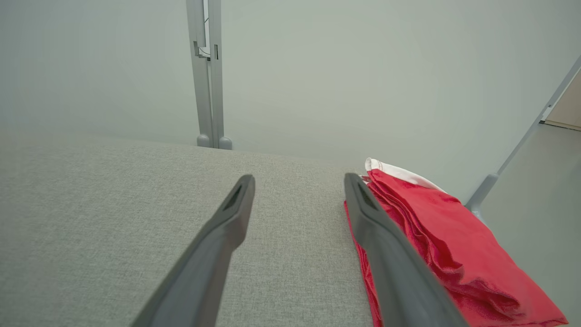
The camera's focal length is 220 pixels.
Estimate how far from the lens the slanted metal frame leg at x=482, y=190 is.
0.787 metres.
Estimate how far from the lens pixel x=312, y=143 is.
0.713 metres.
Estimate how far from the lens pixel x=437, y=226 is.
0.203 metres.
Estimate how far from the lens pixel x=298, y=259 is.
0.239 metres.
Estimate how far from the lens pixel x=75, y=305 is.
0.172 metres.
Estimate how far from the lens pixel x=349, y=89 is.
0.620 metres.
